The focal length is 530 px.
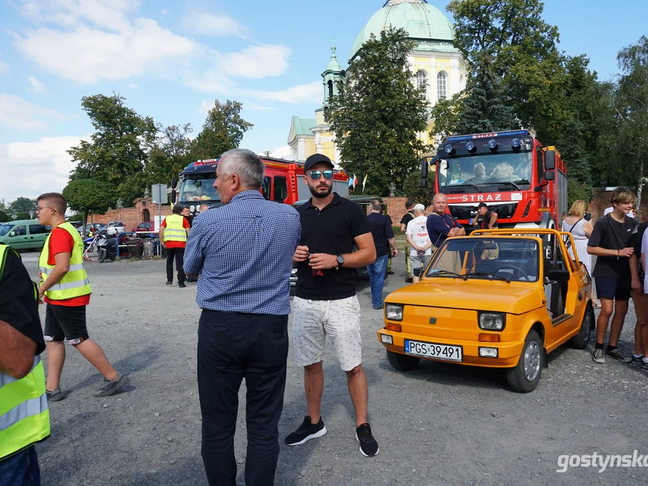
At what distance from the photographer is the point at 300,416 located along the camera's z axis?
4.62m

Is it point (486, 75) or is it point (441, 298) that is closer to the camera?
point (441, 298)

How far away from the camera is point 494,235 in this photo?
6466mm

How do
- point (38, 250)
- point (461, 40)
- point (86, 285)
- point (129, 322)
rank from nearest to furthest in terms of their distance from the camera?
1. point (86, 285)
2. point (129, 322)
3. point (38, 250)
4. point (461, 40)

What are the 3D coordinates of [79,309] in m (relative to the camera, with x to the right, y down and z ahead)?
(-2.28, 0.62, 4.97)

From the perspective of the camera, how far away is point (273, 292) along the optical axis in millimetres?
2807

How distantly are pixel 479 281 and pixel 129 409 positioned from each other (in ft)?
12.5

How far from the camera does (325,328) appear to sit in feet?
13.0

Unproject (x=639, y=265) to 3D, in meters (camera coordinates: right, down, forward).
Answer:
(3.52, 0.25, 5.88)

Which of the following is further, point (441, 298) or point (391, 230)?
point (391, 230)

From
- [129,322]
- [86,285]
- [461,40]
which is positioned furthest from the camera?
[461,40]

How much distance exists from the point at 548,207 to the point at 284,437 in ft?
35.0

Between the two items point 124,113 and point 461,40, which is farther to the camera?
point 124,113

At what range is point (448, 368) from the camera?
234 inches

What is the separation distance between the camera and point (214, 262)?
275 centimetres

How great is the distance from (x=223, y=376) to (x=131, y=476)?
151cm

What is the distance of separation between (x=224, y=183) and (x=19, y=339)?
1.42 meters

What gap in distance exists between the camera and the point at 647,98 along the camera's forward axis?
4109 centimetres

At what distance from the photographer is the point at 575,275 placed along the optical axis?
657 centimetres

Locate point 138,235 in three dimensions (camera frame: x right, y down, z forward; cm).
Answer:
(-826, -35, 2364)

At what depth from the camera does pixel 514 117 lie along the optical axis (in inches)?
1329

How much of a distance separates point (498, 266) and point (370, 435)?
290 cm

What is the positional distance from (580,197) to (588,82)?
1415 cm
